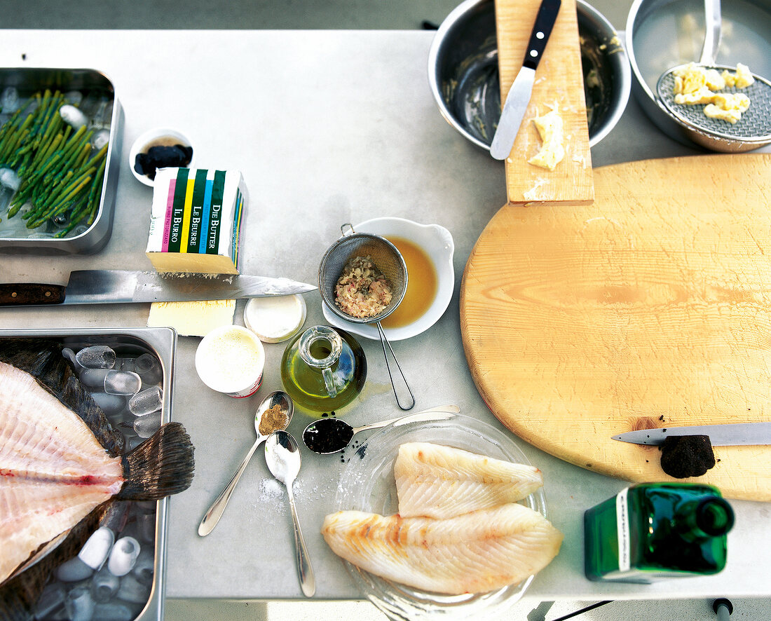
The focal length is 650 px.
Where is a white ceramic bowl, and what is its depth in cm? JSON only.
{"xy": [440, 262], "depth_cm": 59.5}
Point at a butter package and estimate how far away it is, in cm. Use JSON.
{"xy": [197, 221], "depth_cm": 57.3}
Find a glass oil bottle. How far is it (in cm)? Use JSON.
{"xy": [657, 532], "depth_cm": 48.2}
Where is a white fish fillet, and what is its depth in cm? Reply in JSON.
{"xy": [446, 547], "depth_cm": 52.6}
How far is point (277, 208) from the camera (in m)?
0.642
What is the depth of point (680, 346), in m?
0.584
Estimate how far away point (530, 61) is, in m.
0.570
